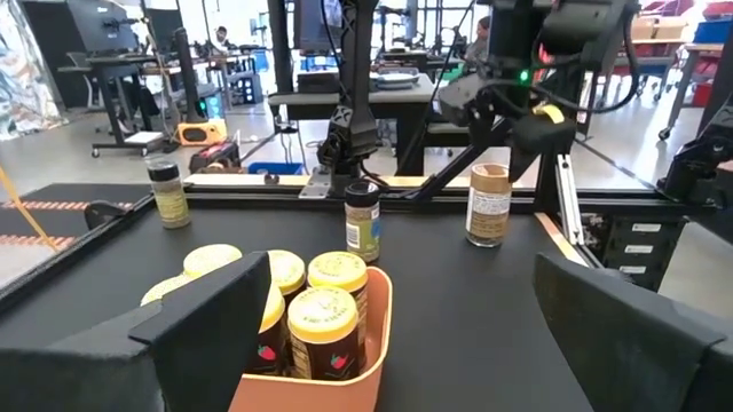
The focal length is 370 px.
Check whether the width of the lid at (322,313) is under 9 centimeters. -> yes
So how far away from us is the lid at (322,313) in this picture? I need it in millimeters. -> Somewhere near 259 millimeters.
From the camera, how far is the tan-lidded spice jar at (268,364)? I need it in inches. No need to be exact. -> That's 11 inches.
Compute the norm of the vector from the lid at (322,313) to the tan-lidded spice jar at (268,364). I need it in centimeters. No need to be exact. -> About 6 centimeters.
